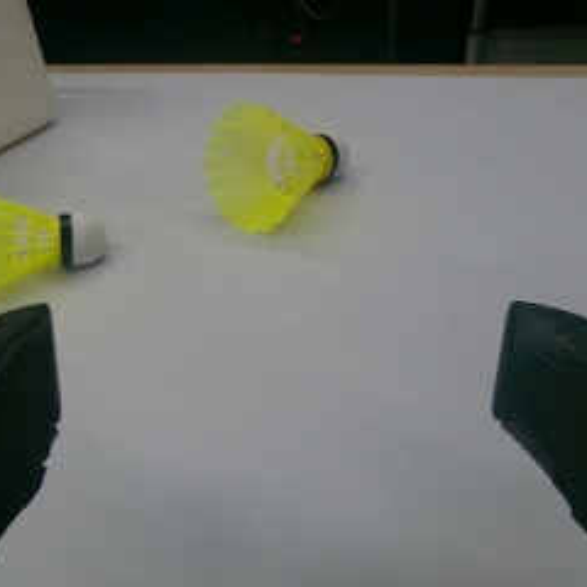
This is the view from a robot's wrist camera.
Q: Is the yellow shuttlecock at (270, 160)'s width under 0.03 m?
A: No.
